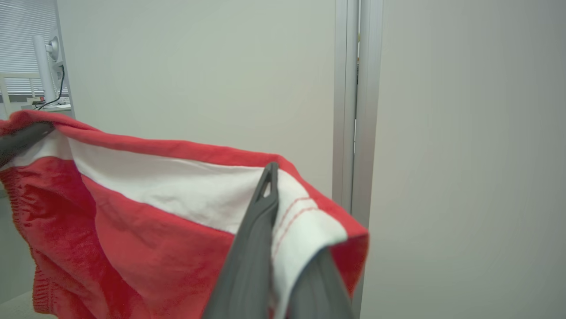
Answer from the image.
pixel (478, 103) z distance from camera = 30.7 centimeters.
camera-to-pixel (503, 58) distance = 28.6 centimeters.
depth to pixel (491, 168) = 31.9 centimeters.
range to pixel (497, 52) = 28.7 centimeters.
